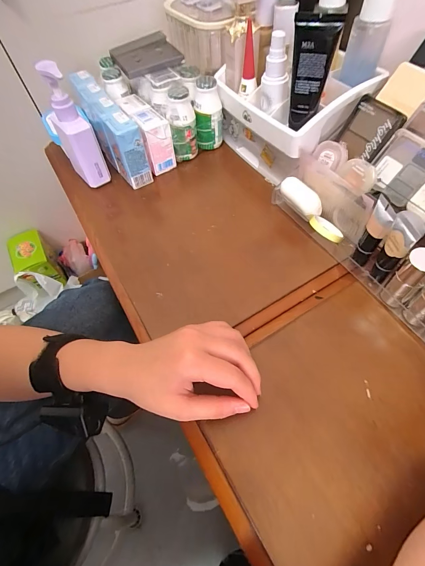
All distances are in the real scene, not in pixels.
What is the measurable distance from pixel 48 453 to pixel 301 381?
1.101 ft

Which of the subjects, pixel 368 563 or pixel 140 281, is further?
pixel 140 281

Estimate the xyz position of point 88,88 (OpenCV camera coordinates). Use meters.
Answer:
(-0.183, -0.288, 0.432)

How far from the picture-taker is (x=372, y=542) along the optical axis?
21.1cm

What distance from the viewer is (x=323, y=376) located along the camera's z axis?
27.4 centimetres

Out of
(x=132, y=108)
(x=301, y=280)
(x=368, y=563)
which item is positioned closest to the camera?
(x=368, y=563)

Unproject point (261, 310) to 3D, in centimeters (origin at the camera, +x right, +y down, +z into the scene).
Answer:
(5.3, 2.9, 31.5)

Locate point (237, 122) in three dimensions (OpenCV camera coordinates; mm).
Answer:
(37, -235, 429)

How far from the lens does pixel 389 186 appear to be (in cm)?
32.0

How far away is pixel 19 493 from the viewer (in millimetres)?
372

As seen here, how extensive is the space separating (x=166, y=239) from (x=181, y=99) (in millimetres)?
191

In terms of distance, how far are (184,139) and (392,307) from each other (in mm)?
355

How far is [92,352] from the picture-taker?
27.9 cm

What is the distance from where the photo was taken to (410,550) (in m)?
0.170

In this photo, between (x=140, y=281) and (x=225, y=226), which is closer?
(x=140, y=281)

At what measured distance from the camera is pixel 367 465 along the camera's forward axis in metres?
0.236

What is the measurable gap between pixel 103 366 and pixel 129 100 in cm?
39.1

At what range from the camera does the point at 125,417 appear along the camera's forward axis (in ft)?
2.265

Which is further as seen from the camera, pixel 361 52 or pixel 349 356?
pixel 361 52

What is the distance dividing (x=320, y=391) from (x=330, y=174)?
0.228 m

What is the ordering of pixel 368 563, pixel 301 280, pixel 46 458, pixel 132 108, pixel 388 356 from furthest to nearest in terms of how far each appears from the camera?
pixel 132 108 → pixel 46 458 → pixel 301 280 → pixel 388 356 → pixel 368 563

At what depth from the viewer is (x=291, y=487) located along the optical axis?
231 millimetres

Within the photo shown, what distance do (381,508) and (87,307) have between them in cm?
34.9
